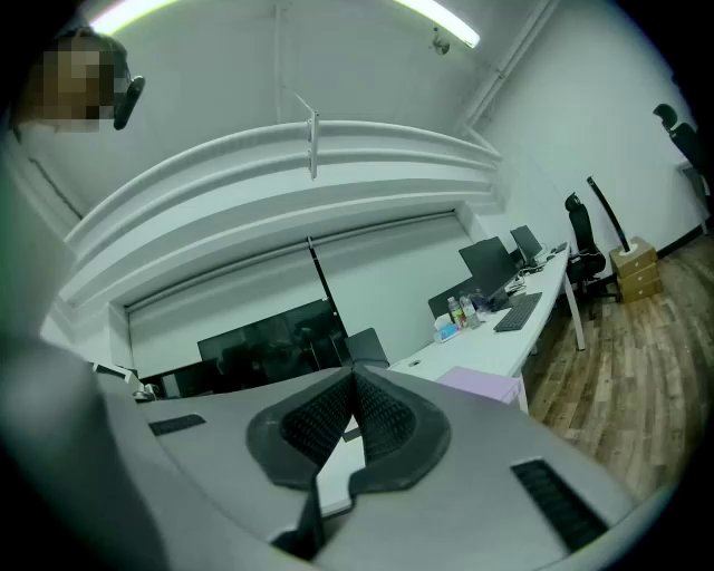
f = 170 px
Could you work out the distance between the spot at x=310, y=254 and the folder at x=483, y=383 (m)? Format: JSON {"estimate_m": 1.246}
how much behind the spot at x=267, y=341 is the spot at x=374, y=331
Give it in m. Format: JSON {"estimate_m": 0.252}
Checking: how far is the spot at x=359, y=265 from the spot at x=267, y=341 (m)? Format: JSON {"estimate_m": 0.877}
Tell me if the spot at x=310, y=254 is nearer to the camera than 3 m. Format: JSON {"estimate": true}
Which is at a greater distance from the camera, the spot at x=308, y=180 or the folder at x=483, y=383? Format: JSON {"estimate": "spot at x=308, y=180"}
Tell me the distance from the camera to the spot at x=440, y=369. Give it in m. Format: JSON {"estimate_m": 0.586}
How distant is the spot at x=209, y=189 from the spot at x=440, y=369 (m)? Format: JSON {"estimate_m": 1.477}
